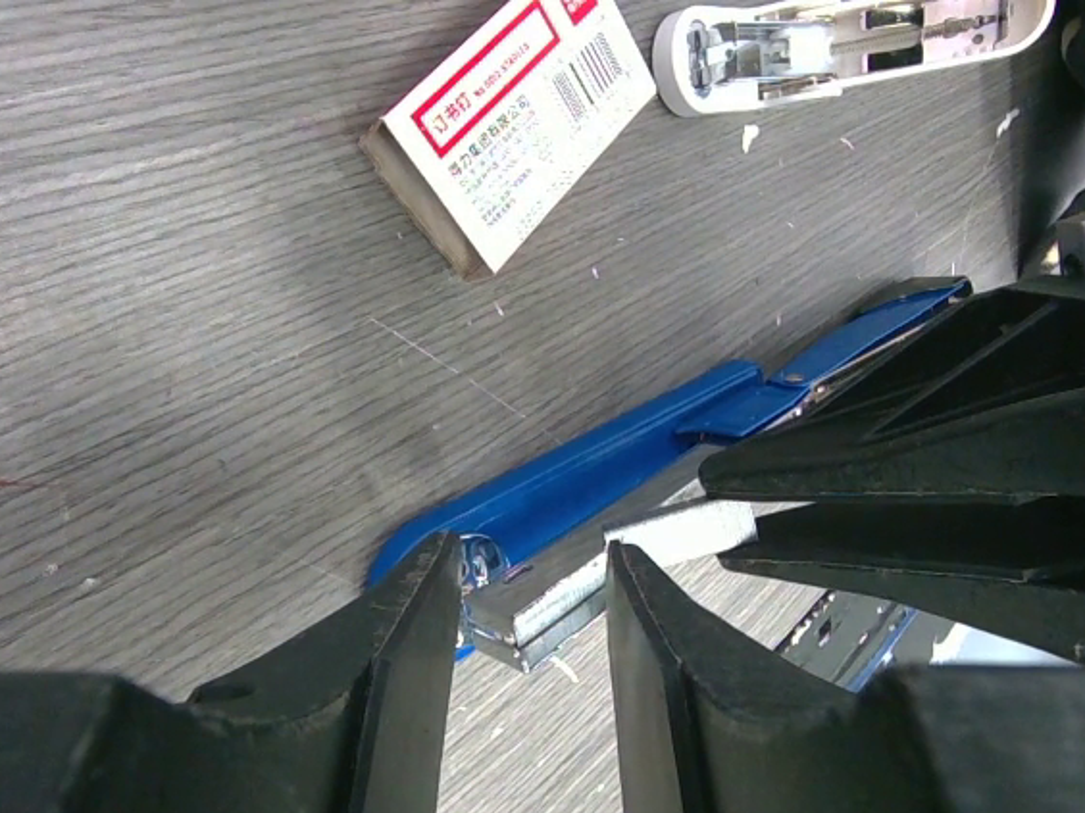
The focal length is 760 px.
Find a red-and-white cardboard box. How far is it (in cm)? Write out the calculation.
Location: (483, 148)
Edges: (456, 50), (574, 179)
Span in pixels = sqrt((574 - 456)^2 + (179 - 50)^2) = 175 px
Physical span: about 3.7 cm
Distance from the camera = focal length * physical span / span in pixels = 760 * 3.7 / 175 = 16.1 cm
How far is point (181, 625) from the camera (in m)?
0.144
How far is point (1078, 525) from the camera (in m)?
0.138
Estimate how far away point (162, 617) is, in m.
0.142
